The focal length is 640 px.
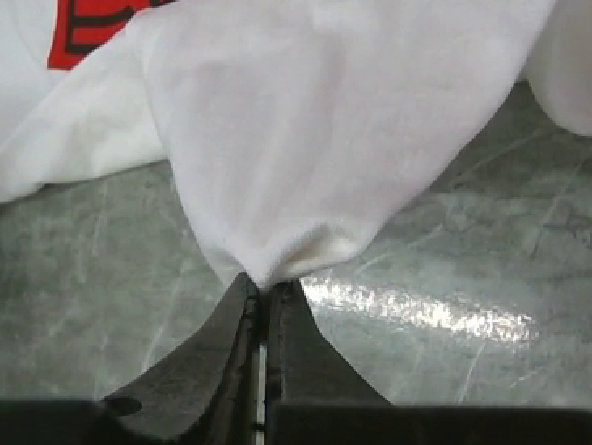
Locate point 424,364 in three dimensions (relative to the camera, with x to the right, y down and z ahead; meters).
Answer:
(0.055, 0.061, 0.276)

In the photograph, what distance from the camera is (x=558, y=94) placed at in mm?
234

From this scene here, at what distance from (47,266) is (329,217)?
1.062ft

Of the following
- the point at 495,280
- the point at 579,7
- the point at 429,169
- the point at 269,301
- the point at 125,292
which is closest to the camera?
the point at 269,301

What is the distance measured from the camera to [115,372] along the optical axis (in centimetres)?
38.8

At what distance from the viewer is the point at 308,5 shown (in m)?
0.174

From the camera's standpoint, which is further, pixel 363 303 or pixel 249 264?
pixel 363 303

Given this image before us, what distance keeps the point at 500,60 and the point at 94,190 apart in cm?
29.3

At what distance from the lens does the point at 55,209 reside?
40.8 cm

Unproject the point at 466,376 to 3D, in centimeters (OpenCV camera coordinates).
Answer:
(7.1, 6.4, 26.6)

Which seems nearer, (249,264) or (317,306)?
(249,264)

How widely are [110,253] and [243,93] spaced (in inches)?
9.44

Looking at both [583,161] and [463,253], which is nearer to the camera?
[583,161]

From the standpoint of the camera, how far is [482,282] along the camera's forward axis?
0.259 meters

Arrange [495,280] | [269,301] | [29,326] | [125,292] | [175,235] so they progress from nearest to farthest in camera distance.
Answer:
1. [269,301]
2. [495,280]
3. [175,235]
4. [125,292]
5. [29,326]

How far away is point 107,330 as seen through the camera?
389mm

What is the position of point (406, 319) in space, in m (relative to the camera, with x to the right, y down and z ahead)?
(0.048, 0.042, 0.278)

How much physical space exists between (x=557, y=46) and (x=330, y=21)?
0.104 meters

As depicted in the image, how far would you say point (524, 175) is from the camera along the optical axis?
0.246 meters

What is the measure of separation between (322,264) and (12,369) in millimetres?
383

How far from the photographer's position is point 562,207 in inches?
9.43

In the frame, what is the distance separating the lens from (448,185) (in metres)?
0.263

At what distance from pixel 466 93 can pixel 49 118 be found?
12.36 inches
